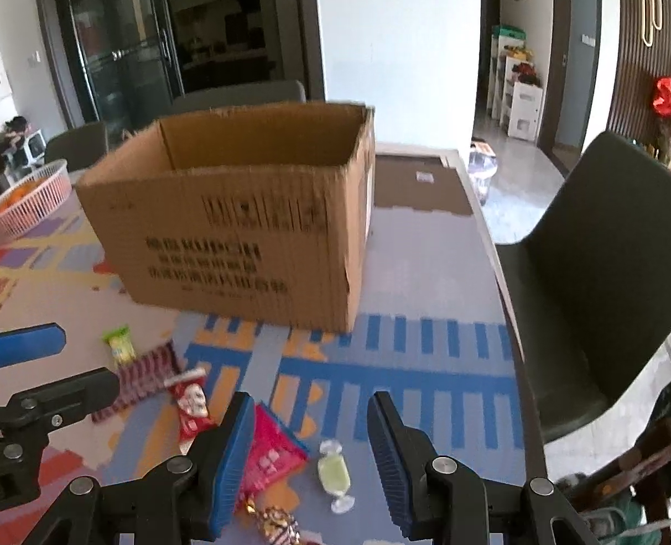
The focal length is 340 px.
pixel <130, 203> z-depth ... 0.217 m.
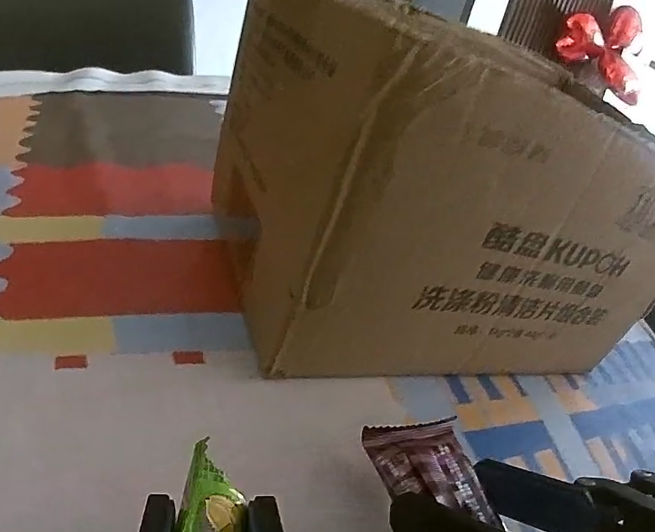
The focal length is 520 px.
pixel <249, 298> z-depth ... 0.234 m.
